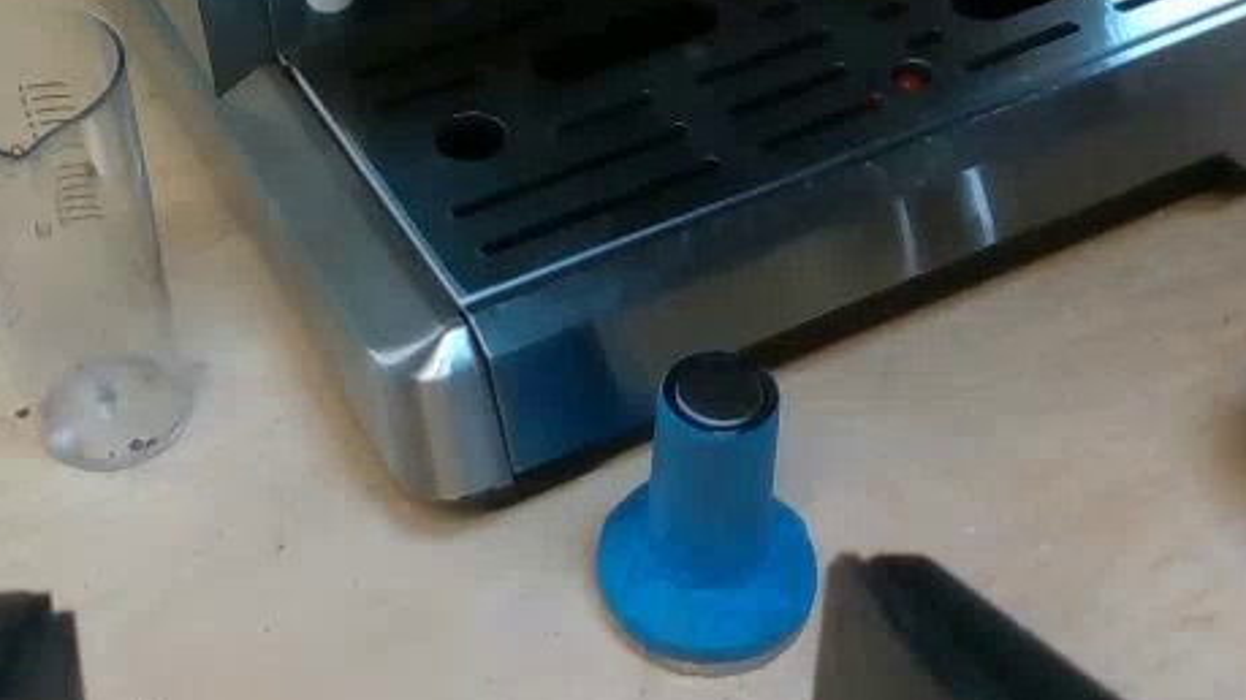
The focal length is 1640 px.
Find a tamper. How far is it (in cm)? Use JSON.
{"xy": [707, 508], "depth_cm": 34.7}
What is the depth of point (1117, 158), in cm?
43.1
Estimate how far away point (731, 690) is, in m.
0.371
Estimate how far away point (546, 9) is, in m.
0.463
